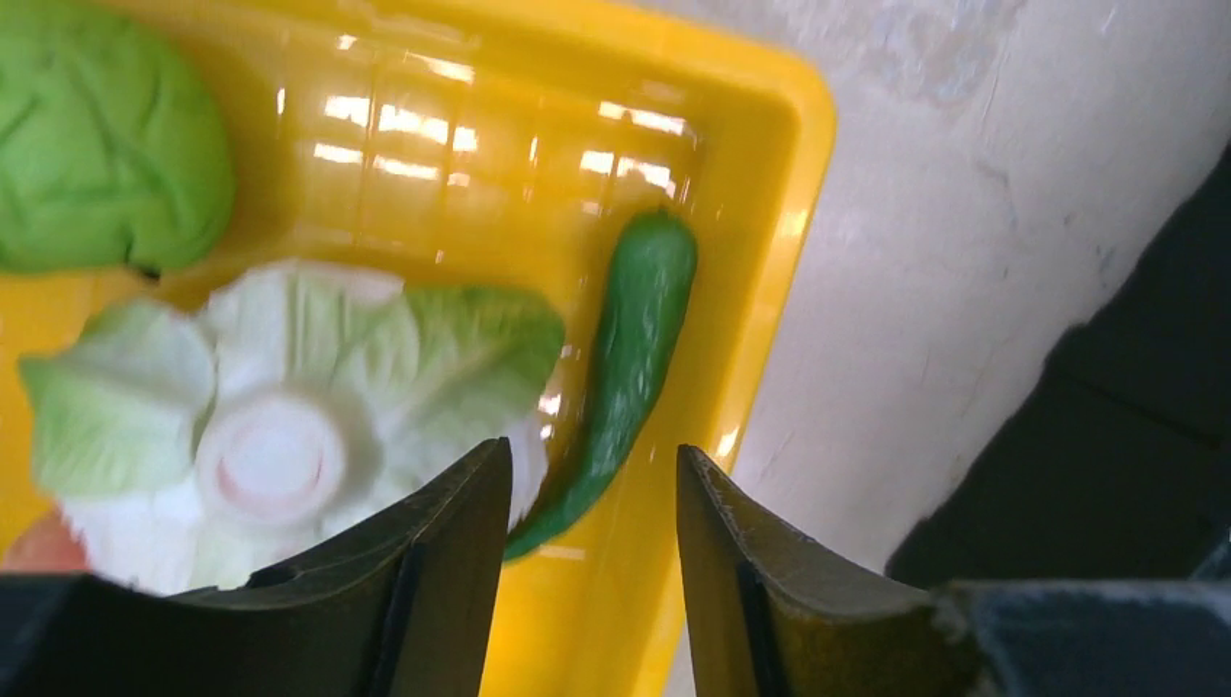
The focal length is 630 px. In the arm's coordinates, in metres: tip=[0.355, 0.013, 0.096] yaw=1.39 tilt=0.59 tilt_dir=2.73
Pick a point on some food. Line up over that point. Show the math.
Food: pixel (652, 272)
Where the gripper would land: (568, 357)
Error right in the picture: about 0.024 m
Error up in the picture: about 0.035 m
Picture right, in the arm's axes = (cos(yaw), sin(yaw)) = (cos(1.39), sin(1.39)) = (0.180, 0.984)
Picture up, in the arm's axes = (-sin(yaw), cos(yaw)) = (-0.984, 0.180)
Move = error right * picture right + error up * picture up = 0.024 * (0.180, 0.984) + 0.035 * (-0.984, 0.180) = (-0.030, 0.030) m
New position = tip + move = (0.355, 0.013) + (-0.030, 0.030) = (0.325, 0.043) m
Length of the move = sqrt((-0.030)^2 + 0.030^2) = 0.042 m
Lined up before moving (within 0.02 m)? 0.042 >= 0.02, so no
